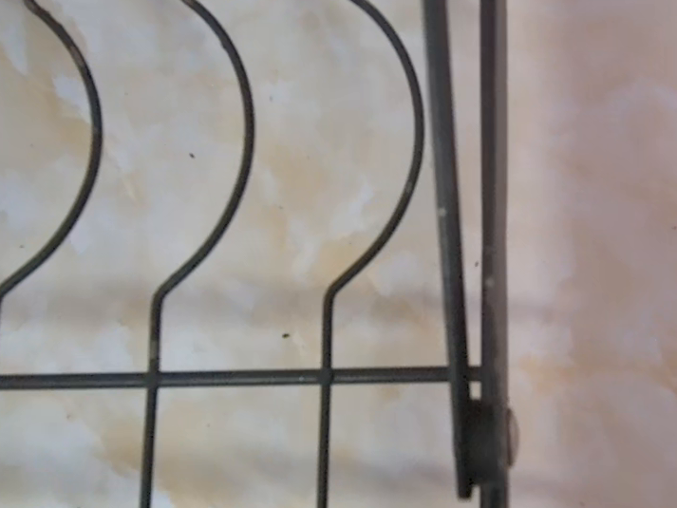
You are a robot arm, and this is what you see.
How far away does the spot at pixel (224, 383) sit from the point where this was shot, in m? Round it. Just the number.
0.16
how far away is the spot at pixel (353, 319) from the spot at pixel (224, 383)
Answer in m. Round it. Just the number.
0.03
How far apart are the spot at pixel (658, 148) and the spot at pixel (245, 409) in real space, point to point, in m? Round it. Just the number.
0.11
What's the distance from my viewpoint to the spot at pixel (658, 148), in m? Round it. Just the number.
0.14
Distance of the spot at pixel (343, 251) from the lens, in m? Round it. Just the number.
0.16
